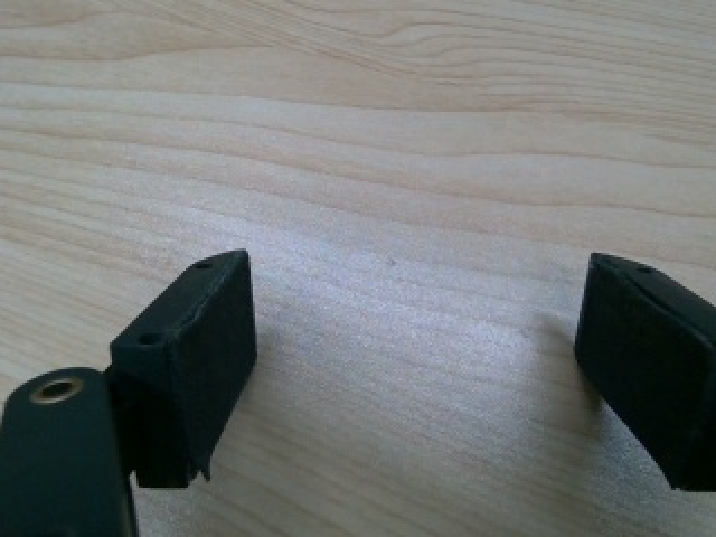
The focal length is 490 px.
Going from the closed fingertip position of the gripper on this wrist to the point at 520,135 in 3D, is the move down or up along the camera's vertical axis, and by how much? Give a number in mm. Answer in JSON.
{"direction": "up", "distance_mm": 43}

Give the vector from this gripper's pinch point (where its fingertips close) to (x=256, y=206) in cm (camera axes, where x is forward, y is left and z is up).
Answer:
(1.1, 3.9, 2.2)

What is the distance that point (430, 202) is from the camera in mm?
122

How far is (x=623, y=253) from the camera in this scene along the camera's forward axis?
0.371 feet

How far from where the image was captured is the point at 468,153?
0.129 m

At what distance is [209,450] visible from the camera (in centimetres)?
7.2

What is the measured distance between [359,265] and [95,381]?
0.206 ft

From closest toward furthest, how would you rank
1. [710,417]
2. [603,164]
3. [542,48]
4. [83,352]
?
[710,417] < [83,352] < [603,164] < [542,48]

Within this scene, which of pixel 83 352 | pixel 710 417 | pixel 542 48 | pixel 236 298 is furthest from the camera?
pixel 542 48

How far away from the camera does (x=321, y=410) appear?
98 millimetres

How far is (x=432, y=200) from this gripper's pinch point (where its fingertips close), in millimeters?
26

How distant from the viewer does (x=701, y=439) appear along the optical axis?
0.203 ft

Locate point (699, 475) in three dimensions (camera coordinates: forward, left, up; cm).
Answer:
(6.4, -4.6, -2.8)

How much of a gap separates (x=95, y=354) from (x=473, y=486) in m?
0.082

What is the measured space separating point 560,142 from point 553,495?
0.089m

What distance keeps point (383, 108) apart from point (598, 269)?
0.079 m

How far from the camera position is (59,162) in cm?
13.1

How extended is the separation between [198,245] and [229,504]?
2.29 inches

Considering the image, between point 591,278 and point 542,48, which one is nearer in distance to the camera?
point 591,278

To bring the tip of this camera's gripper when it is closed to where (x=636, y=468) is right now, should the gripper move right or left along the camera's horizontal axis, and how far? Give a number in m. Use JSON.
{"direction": "right", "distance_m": 0.040}

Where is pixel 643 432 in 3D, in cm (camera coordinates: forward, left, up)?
(7.1, -4.3, -2.5)

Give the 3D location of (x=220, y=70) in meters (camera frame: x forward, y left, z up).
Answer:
(0.147, 0.041, 0.059)

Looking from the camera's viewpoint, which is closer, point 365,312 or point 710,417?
point 710,417

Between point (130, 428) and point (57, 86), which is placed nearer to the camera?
point (130, 428)

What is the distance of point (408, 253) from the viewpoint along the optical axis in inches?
4.52

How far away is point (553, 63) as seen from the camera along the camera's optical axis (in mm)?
145

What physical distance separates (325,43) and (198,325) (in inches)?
4.49
